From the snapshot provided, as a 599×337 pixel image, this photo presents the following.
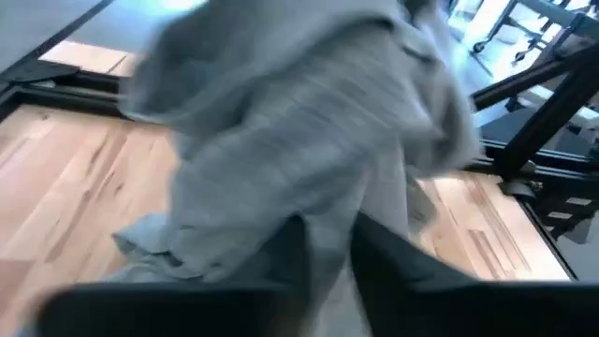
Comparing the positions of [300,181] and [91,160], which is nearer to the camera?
[300,181]

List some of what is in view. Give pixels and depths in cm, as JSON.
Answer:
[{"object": "grey T-shirt", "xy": [327, 233], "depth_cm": 9.6}]

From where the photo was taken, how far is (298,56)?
0.10m

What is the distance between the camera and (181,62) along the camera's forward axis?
0.364 feet

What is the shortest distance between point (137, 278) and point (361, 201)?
0.23 m

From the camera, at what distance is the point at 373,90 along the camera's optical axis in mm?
95

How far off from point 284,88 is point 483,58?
11.230 feet

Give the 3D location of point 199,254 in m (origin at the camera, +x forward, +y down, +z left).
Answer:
(0.127, 0.035, 0.043)

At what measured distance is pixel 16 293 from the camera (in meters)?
0.24

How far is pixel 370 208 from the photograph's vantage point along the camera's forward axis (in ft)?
0.33

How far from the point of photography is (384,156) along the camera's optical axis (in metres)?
0.10

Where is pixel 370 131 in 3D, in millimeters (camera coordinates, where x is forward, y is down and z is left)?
(95, -12, -21)

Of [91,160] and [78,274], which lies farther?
[91,160]

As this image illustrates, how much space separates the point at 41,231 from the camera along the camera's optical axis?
10.93 inches

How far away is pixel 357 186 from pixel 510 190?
505mm

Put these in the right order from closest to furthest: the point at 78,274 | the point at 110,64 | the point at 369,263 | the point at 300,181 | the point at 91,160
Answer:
the point at 369,263
the point at 300,181
the point at 78,274
the point at 91,160
the point at 110,64

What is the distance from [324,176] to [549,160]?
63.8 centimetres

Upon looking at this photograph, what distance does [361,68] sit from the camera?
9.4 cm
